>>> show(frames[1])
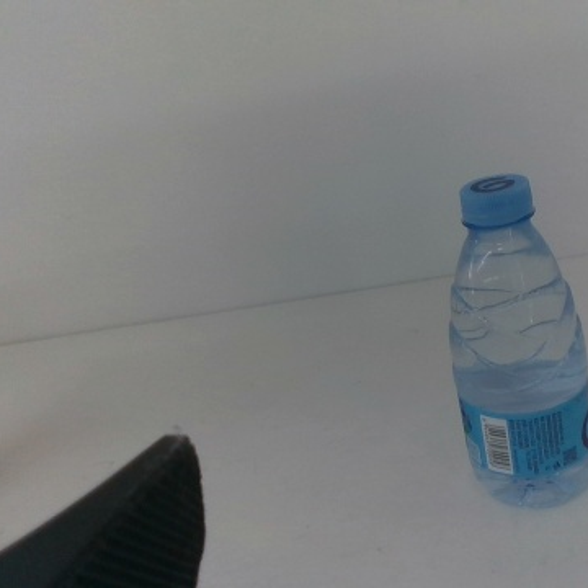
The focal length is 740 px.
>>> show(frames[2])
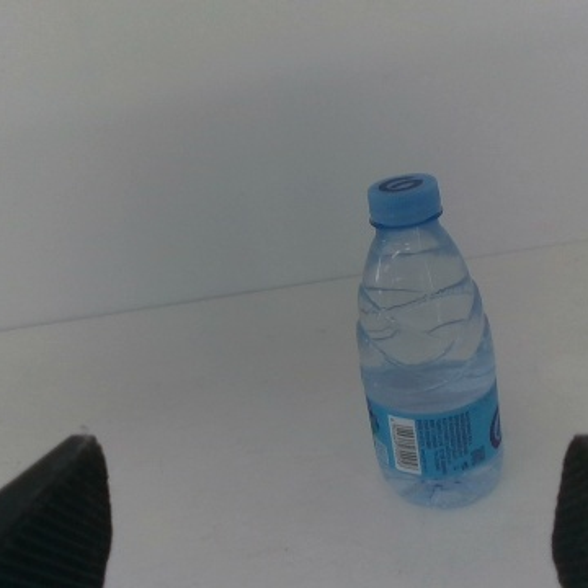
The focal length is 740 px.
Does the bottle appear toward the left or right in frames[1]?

right

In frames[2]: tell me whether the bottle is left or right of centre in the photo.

right

